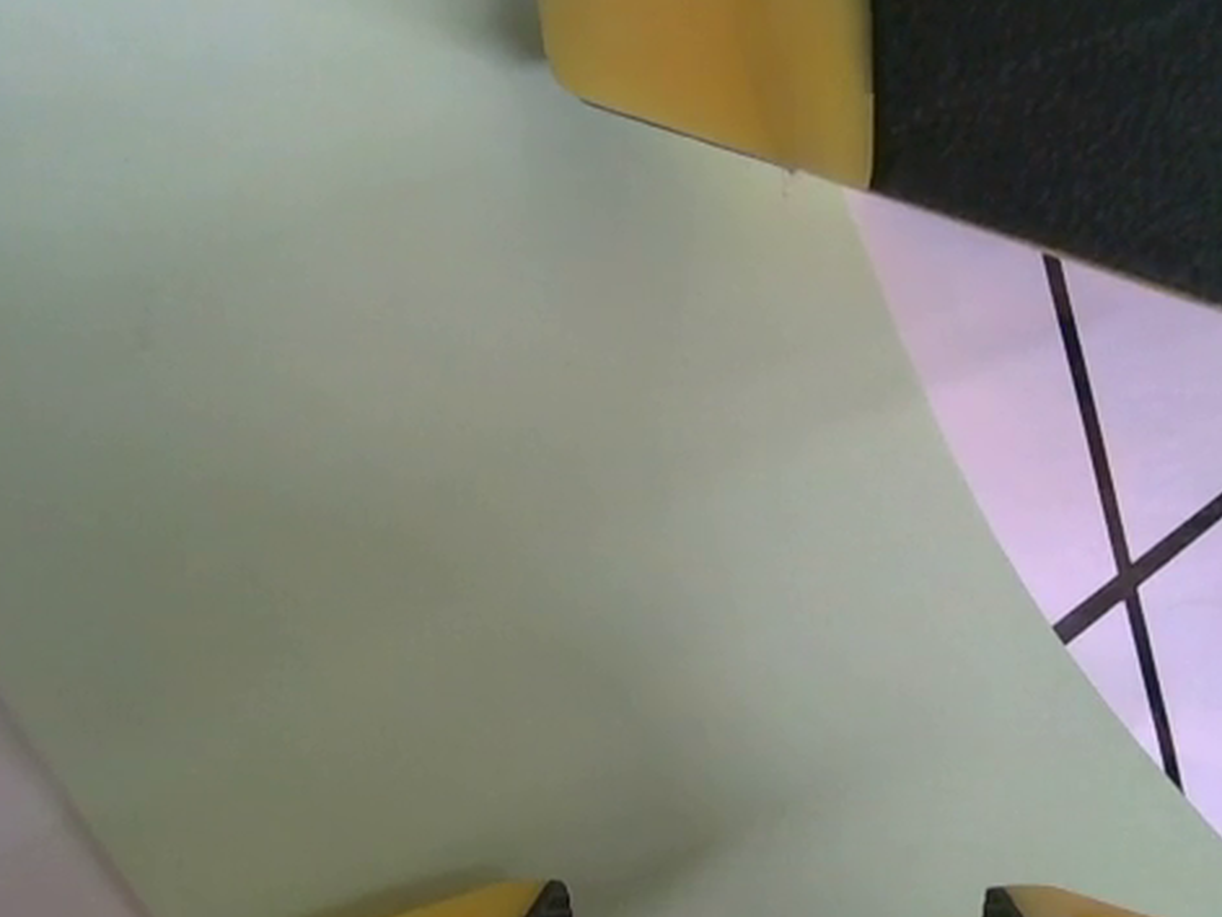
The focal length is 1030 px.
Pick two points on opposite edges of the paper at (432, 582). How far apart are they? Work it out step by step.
Physical size ≈ 9.4 cm
Endpoints: (82, 807), (878, 297)
Size in pixels = √((878 - 82)² + (807 - 297)²) = 945 px
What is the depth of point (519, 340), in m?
0.095
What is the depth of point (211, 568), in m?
0.079
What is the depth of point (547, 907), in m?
0.085
